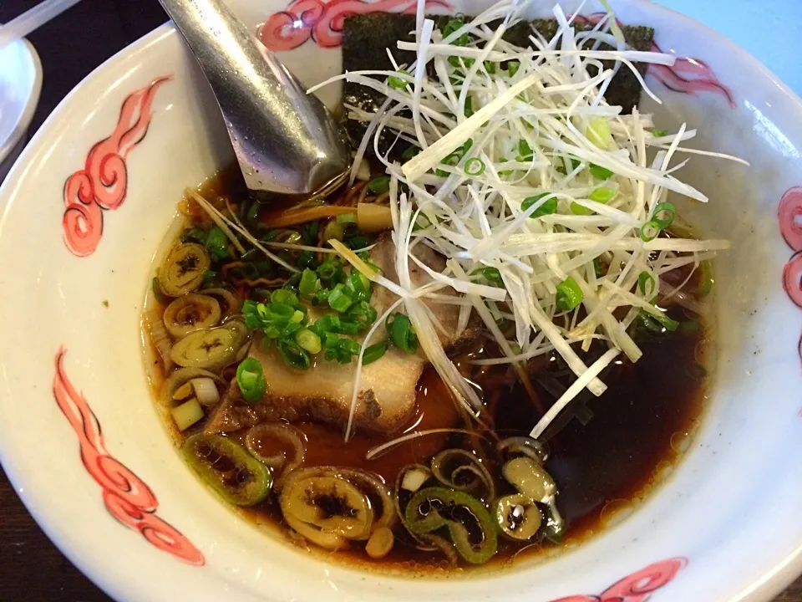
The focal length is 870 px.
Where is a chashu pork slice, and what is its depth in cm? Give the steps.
Pixel: (338, 379)
Endpoints: (208, 431), (459, 306)
Apparent span = √((459 - 208)² + (431 - 306)²) = 280 px
True span ≈ 7.4 cm
Distance = focal length · true span / apparent span = 870 · 7.4 / 280 = 23.0 cm
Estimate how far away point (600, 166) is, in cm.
22.8
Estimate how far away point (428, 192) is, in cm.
24.0
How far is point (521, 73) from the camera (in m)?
0.238
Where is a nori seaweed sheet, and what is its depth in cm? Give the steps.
Pixel: (403, 28)
Endpoints: (342, 55), (646, 65)
Apparent span = √((646 - 342)² + (65 - 55)²) = 304 px
True span ≈ 8.8 cm
Distance = focal length · true span / apparent span = 870 · 8.8 / 304 = 25.2 cm
